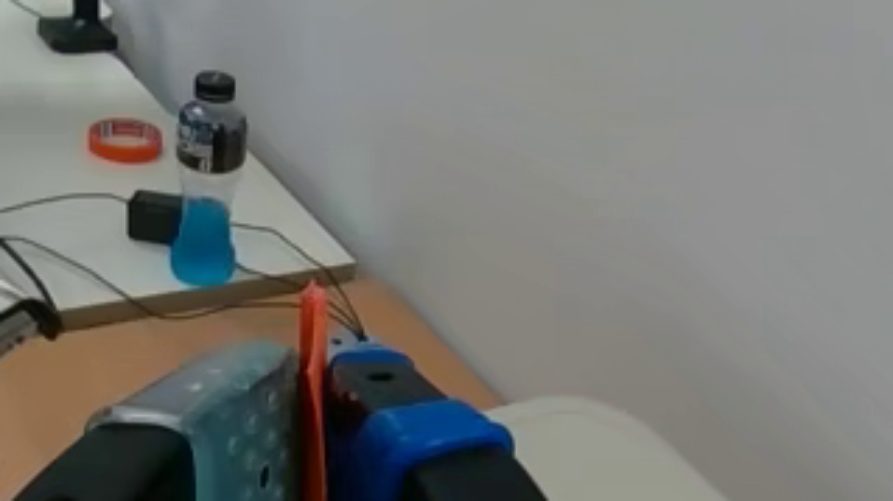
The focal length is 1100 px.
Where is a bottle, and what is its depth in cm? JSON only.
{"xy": [214, 130], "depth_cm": 105.5}
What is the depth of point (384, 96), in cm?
116.5
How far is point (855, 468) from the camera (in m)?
0.77
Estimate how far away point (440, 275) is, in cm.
114.4
